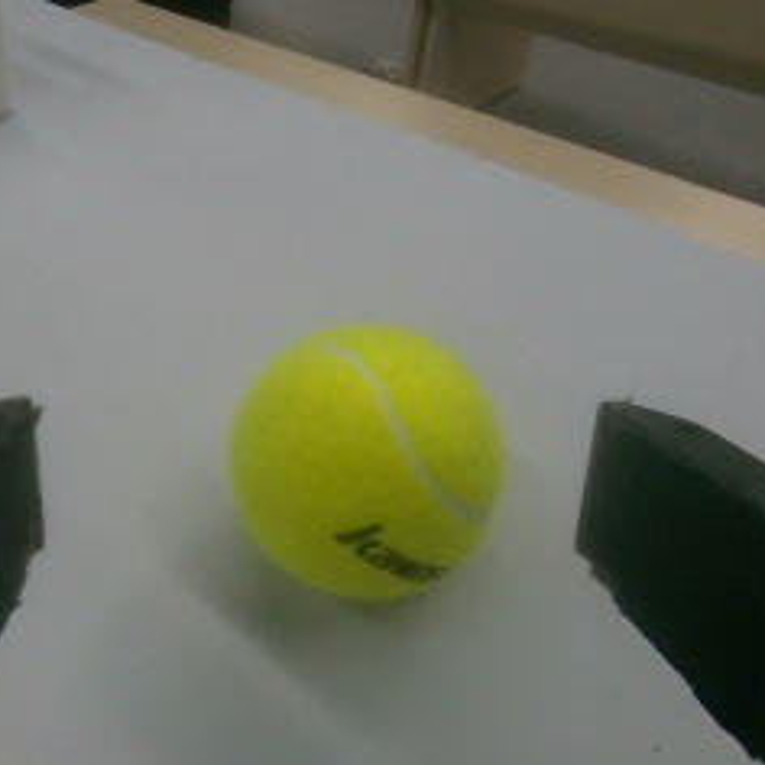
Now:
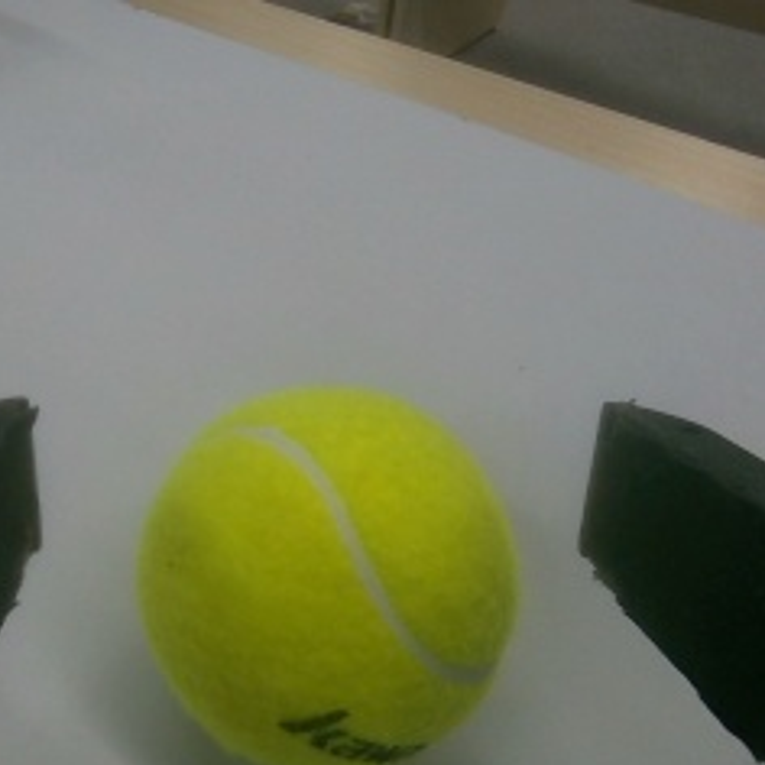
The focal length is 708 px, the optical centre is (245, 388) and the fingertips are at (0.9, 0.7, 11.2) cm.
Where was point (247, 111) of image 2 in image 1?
[296, 146]
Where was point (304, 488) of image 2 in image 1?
[356, 375]
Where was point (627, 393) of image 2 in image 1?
[623, 393]
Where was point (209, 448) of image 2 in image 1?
[286, 359]
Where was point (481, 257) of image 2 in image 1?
[492, 267]
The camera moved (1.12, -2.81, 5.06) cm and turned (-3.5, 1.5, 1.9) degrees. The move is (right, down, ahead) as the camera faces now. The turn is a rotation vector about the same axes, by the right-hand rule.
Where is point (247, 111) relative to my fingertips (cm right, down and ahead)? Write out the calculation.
Match in image 1: (296, 146)
Lens distortion: small
Without the rotation = (296, 146) rotated by (3.5, -1.5, -1.9) degrees = (269, 96)
Parallax in x = 269 - 247 = 22 px
Pixels from centre = 269 - 245 = 24 px
Depth = (focal length × move right - pixels from centre × move ahead) / parallax = (708 × 1.12 - 24 × 5.06) / 22 = (792.96 - 121.44) / 22 = 671.52 / 22 = 30.5 cm
Right of the camera = (x - centre x) × depth / focal length = (247 - 245) × 30.5 / 708 = 0.1 cm
Down from the camera = (y - centre y) × depth / focal length = (111 - 388) × 30.5 / 708 = -11.9 cm
From the fingertips = (right, down, depth) - fingertips = (0.1, -11.9, 30.5) - (0.9, 0.7, 11.2) = (-0.8, -12.6, 19.3) cm
Is that point where the fingertips would close? no
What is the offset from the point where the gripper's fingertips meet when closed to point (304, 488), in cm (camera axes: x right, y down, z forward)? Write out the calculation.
Match in image 1: (356, 375)
Lens distortion: small
Without the rotation = (356, 375) rotated by (3.5, -1.5, -1.9) degrees = (336, 328)
Parallax in y = 328 - 488 = -160 px
Pixels from centre = 328 - 388 = -60 px
Depth = (focal length × move down - pixels from centre × move ahead) / parallax = (708 × (-2.81) - (-60) × 5.06) / (-160) = (-1989.48 - (-303.6)) / (-160) = -1685.88 / (-160) = 10.5 cm
Right of the camera = (x - centre x) × depth / focal length = (304 - 245) × 10.5 / 708 = 0.9 cm
Down from the camera = (y - centre y) × depth / focal length = (488 - 388) × 10.5 / 708 = 1.5 cm
From the fingertips = (right, down, depth) - fingertips = (0.9, 1.5, 10.5) - (0.9, 0.7, 11.2) = (0.0, 0.8, -0.7) cm
Is that point where the fingertips would close? yes
